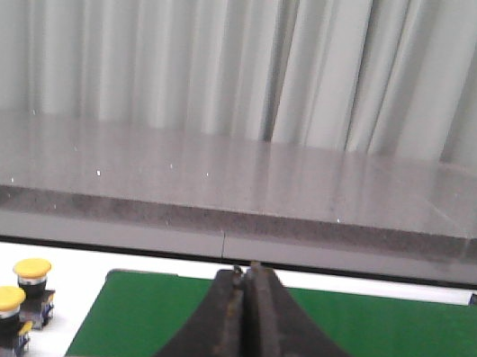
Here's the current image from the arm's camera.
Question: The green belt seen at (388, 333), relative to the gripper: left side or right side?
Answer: right

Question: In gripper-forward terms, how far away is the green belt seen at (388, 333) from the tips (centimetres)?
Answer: 27.9 centimetres

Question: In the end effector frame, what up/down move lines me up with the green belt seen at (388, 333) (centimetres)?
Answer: down by 21.7 centimetres

